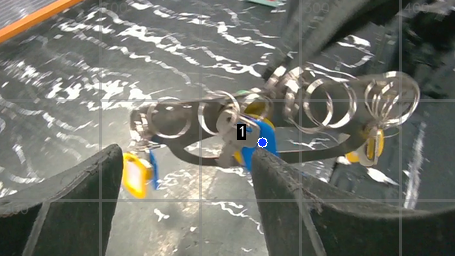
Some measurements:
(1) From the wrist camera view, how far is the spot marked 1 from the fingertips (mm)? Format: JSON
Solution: {"value_mm": 40}
